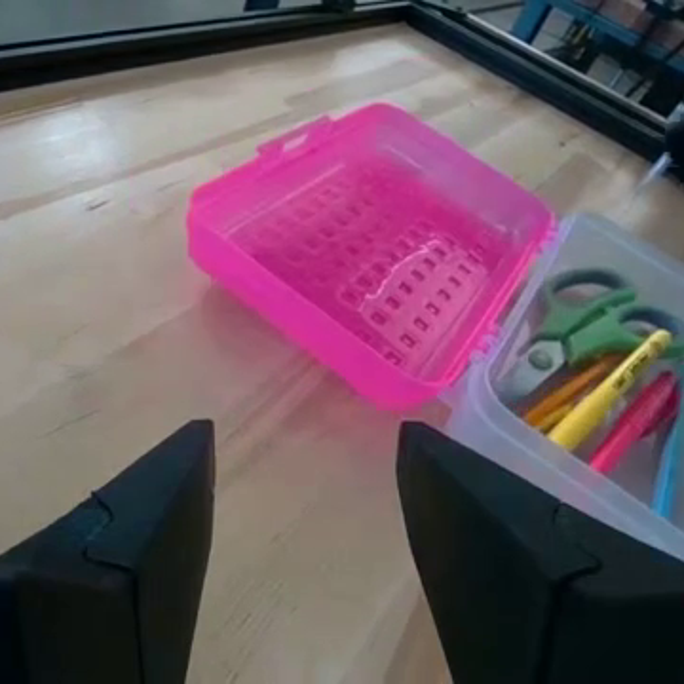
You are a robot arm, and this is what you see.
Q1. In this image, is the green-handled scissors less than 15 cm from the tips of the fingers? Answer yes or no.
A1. no

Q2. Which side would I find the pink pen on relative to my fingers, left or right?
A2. right

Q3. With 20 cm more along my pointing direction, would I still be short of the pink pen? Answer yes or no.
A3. no

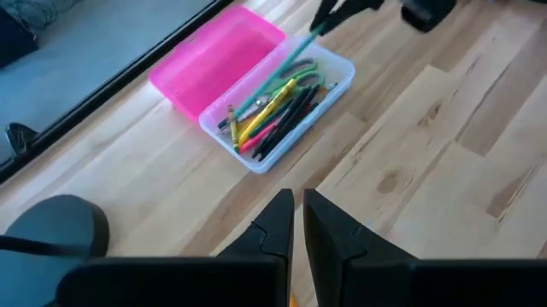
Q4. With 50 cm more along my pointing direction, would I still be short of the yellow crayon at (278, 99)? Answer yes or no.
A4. no

